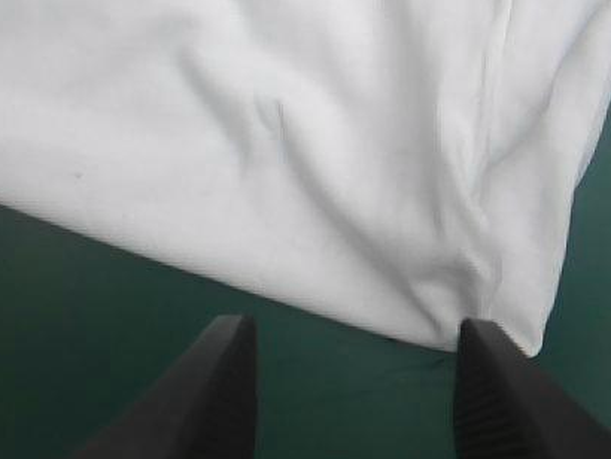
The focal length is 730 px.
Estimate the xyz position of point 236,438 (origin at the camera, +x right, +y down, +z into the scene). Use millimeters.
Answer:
(-10, 30, 108)

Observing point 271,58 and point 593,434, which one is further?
point 271,58

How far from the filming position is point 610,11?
256 mm

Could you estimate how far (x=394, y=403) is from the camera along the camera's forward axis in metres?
0.29

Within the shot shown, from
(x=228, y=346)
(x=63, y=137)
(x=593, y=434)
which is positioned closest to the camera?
(x=593, y=434)

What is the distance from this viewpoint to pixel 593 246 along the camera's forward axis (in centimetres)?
26.6

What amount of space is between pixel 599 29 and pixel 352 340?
14.9 cm

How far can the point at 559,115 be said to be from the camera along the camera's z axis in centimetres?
26.1

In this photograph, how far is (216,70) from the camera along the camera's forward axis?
0.30 meters

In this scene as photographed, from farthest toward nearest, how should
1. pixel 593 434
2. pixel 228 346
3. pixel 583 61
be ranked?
pixel 583 61 > pixel 228 346 > pixel 593 434

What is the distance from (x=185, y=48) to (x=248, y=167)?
0.06m

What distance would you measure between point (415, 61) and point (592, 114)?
6.6 cm

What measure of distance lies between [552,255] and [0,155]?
232mm

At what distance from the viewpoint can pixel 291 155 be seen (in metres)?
0.29

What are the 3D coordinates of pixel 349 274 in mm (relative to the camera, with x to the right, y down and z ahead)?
(17, 18, 287)

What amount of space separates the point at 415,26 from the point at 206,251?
12.1cm

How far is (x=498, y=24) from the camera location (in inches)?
9.70

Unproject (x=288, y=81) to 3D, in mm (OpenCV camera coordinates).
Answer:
(-7, -59, 291)

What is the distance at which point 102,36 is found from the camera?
1.034ft

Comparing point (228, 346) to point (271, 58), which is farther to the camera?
point (271, 58)

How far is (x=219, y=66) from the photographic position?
30.0cm

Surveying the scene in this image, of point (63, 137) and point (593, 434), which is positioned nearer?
point (593, 434)

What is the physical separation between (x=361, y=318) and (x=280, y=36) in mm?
116
